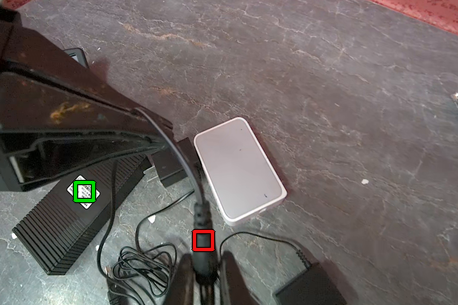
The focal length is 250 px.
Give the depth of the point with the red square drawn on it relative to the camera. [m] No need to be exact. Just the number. 0.09
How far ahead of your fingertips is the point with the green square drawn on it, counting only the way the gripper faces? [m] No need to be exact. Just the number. 0.16
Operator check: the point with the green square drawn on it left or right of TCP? left
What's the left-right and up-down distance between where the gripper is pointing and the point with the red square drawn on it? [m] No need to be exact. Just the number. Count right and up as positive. +0.00, +0.01
